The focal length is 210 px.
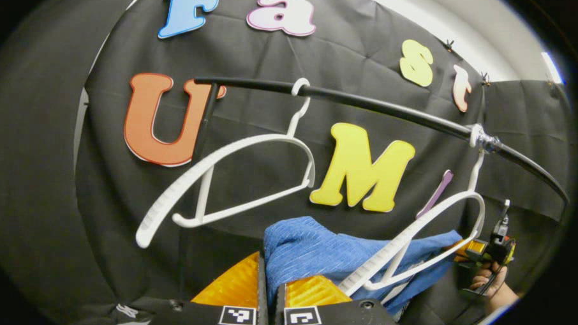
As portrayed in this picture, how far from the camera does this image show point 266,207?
55.2 centimetres

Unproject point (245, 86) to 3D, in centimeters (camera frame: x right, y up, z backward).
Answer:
(-6.1, 12.6, -27.6)

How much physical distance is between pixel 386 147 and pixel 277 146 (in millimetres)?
353

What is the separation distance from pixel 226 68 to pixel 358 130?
423mm

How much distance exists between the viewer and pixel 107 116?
0.416 metres

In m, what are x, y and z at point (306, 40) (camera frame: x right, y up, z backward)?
(0.061, 0.417, -0.516)

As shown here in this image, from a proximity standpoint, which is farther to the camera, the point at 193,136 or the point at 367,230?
the point at 367,230

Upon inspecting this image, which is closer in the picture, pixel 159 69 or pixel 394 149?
pixel 159 69

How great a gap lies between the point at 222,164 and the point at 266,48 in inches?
15.44

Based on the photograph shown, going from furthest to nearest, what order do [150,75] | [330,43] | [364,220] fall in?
[364,220] → [330,43] → [150,75]

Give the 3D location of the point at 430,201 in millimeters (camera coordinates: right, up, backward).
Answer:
(588, -179, -686)

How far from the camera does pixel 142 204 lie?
1.616ft

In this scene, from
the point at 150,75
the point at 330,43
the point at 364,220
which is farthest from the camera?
the point at 364,220

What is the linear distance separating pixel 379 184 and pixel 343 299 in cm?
60.9

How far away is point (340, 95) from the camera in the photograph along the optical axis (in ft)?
0.737

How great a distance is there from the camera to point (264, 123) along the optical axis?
0.521m

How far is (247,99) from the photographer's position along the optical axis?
1.654 ft

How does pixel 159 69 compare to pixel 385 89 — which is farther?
pixel 385 89

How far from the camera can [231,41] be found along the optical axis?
47.6 cm

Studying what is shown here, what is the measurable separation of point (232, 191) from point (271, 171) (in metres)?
0.123

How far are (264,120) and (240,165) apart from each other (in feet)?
0.486

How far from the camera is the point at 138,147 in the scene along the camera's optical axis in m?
0.457

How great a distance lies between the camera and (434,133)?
642mm
